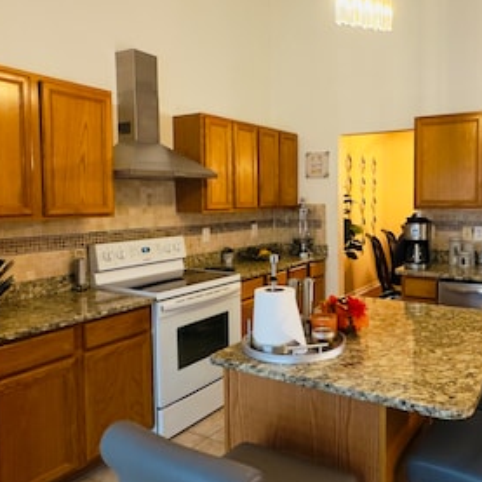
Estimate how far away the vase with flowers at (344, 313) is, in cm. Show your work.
Endpoints: (322, 309), (367, 309)
Real span: about 18.5 cm
Span in pixels = 367 - 322 = 45 px
Focal length: about 460 px
Distance = focal length * real span / span in pixels = 460 * 18.5 / 45 = 189.1 cm
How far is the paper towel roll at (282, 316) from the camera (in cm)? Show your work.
Endpoints: (277, 285), (277, 346)
Real span: about 21.4 cm
Span in pixels = 346 - 285 = 61 px
Distance = focal length * real span / span in pixels = 460 * 21.4 / 61 = 161.4 cm
